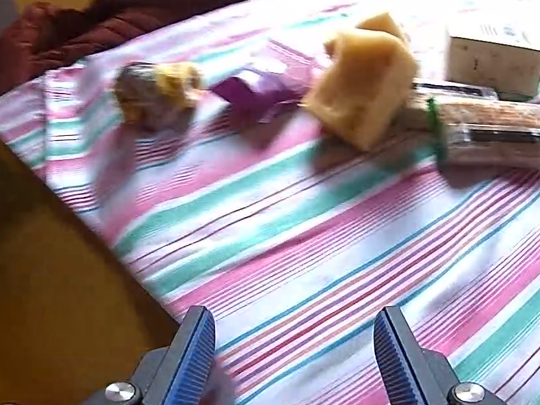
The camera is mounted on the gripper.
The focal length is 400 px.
depth to the sponge at pixel (358, 95) (m) = 0.254
the sponge at pixel (358, 95)_width (m) = 0.057
